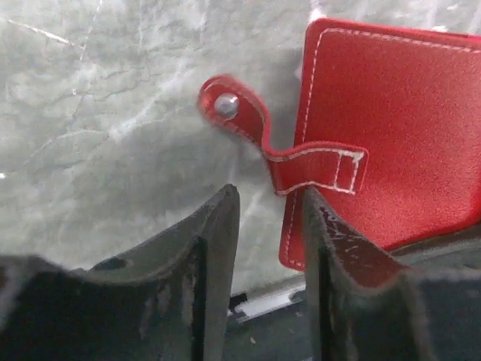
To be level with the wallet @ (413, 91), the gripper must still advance 12 millimetres.
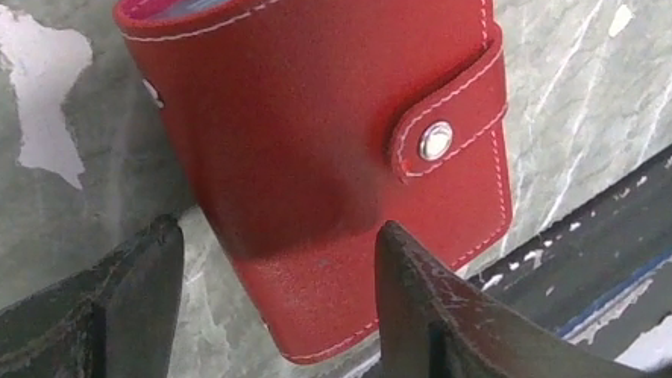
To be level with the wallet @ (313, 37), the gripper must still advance 12 millimetres.
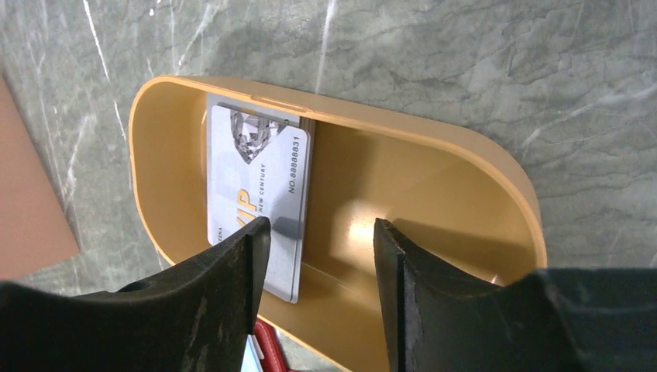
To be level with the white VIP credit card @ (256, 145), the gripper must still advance 24 millimetres.
